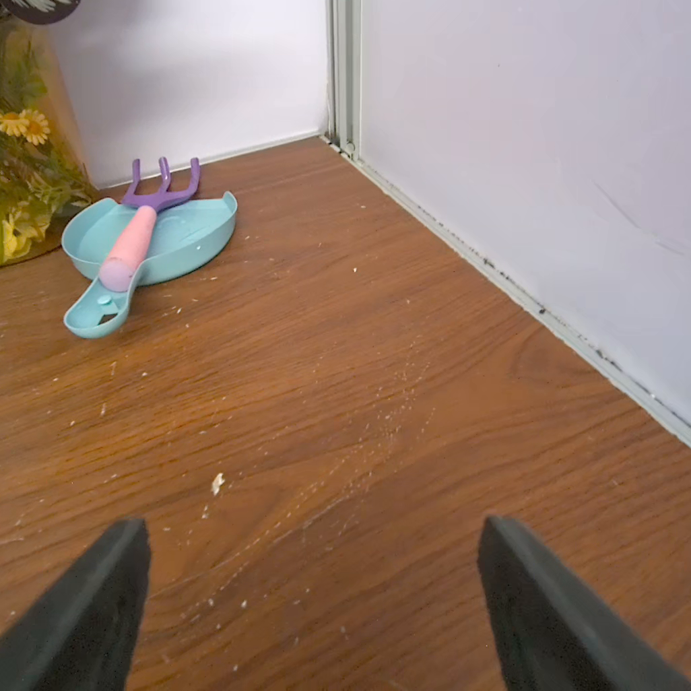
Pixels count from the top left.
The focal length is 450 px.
Camera distance of the pink-handled purple rake near (142, 234), in cm?
=> 38 centimeters
To grab the pink-handled purple rake near (142, 234), do I steer left or right?
=> left
